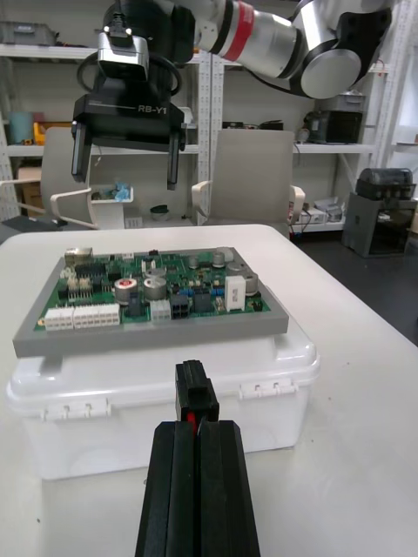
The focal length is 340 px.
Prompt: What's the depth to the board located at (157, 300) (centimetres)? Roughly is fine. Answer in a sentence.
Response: The z-distance from the camera to the board located at (157, 300) is 27 centimetres.

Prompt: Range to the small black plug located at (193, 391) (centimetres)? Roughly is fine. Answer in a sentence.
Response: Measured from the camera, the small black plug located at (193, 391) is 12 centimetres away.

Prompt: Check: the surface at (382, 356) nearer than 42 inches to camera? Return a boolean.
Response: True

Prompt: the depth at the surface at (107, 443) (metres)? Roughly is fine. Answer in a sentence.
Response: The surface at (107, 443) sits 0.28 metres from the camera.

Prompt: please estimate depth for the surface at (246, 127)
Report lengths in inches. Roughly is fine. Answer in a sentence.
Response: From where the picture was taken, the surface at (246, 127) is about 115 inches away.

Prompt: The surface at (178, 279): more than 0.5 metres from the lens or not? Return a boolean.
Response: False

